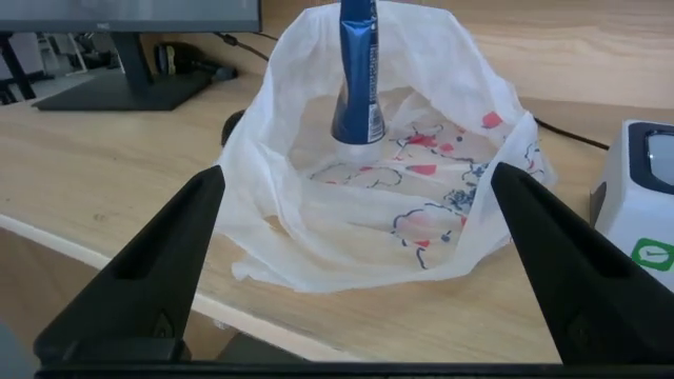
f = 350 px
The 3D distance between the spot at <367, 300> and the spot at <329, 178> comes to 6 inches.
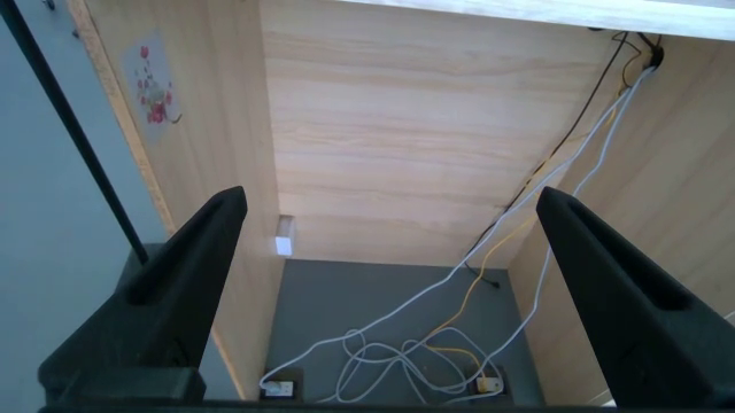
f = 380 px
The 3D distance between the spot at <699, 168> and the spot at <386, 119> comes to 22 inches.
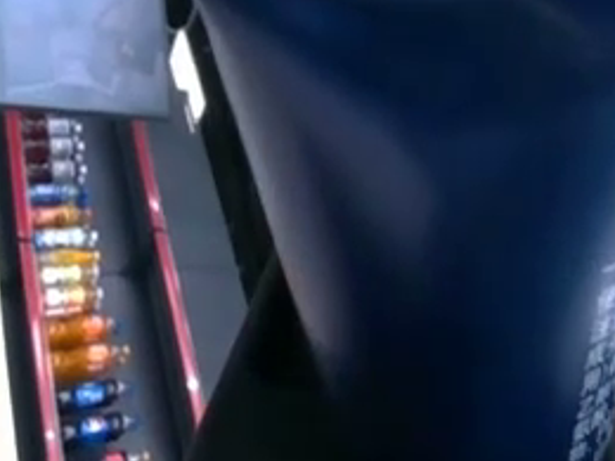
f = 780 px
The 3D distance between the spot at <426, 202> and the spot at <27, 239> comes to 96 inches.
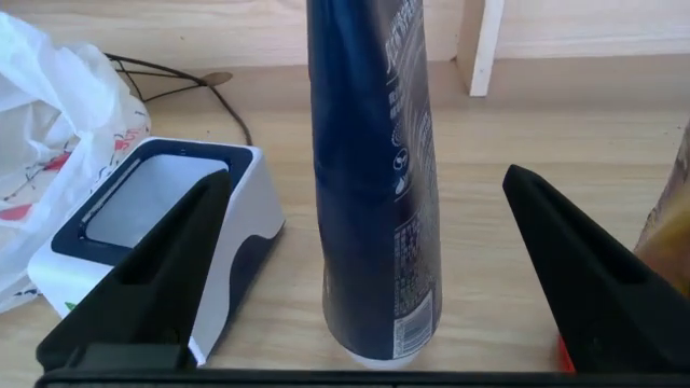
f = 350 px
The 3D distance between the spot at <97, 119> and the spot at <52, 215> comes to 4 inches.
